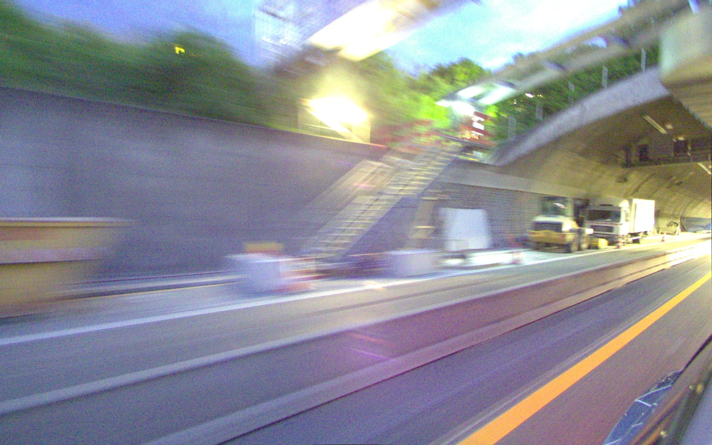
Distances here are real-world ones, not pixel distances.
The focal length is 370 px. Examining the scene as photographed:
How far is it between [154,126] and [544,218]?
55.5 feet

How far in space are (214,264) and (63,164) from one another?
3812mm

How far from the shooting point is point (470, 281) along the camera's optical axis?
891 centimetres

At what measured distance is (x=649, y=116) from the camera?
69.4ft

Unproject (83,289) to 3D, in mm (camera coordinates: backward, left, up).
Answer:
(-6916, 5020, -1295)

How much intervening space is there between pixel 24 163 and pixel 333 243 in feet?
23.2

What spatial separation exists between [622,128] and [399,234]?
17.3 metres

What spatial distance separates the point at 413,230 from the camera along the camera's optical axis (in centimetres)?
1501

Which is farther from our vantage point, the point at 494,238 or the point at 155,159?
the point at 494,238

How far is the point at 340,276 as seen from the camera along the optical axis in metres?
9.35

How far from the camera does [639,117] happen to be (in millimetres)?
21355

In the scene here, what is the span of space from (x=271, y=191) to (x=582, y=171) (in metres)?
22.6

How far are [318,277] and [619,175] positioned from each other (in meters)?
30.6

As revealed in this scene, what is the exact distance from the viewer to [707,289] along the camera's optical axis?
26.6ft

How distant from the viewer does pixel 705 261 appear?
552 inches

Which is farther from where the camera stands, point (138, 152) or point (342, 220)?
point (342, 220)

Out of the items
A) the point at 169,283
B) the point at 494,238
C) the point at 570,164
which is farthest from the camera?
the point at 570,164

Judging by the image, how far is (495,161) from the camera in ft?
59.3

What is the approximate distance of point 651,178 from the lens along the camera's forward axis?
3519 centimetres

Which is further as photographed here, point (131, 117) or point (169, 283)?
point (131, 117)

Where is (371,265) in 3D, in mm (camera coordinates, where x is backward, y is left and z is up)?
(-9548, -521, -1181)

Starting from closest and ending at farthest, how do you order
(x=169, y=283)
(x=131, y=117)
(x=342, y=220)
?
(x=169, y=283) → (x=131, y=117) → (x=342, y=220)

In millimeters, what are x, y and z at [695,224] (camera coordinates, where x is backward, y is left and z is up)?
(-59967, -56020, -1065)
